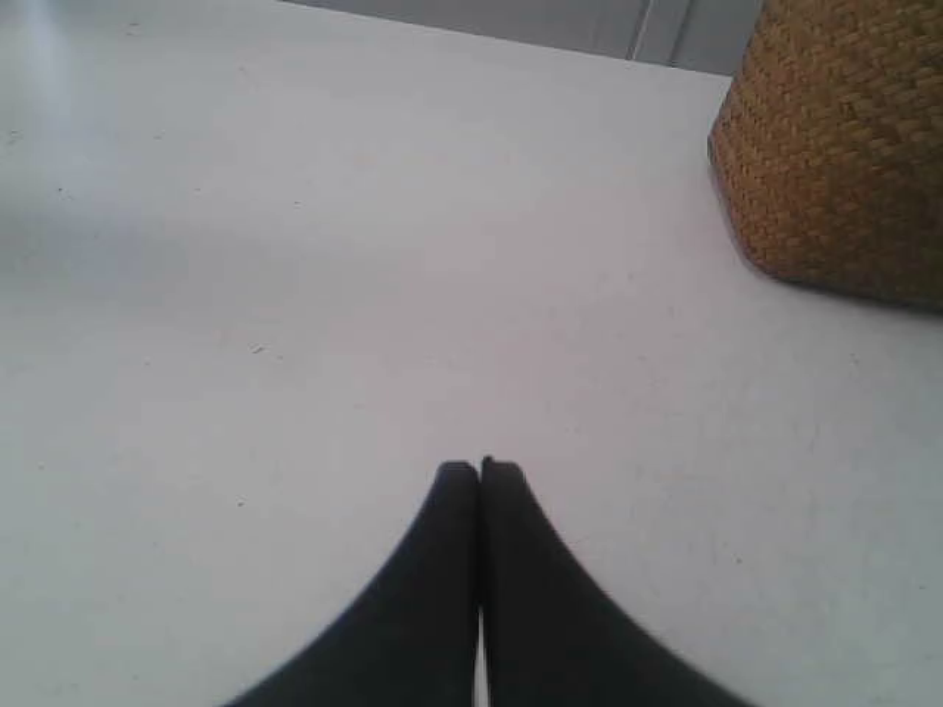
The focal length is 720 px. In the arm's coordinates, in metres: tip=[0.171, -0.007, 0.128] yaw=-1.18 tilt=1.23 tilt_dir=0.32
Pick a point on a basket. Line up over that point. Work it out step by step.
Basket: at (839, 148)
Where the gripper would land: below the picture
Offset right in the picture: about 0.206 m
Offset up in the picture: about 0.283 m
Picture right, in the arm's axes = (cos(yaw), sin(yaw)) = (cos(-1.18), sin(-1.18)) = (0.381, -0.925)
Picture up, in the arm's axes = (-sin(yaw), cos(yaw)) = (0.925, 0.381)
Move = offset right * picture right + offset up * picture up = 0.206 * (0.381, -0.925) + 0.283 * (0.925, 0.381) = (0.340, -0.083) m
Target = tip + move = (0.171, -0.007) + (0.340, -0.083) = (0.511, -0.090) m
Distance to move = sqrt(0.340^2 + (-0.083)^2) = 0.350 m
Lined up already (within 0.02 m)? 0.350 >= 0.02, so no
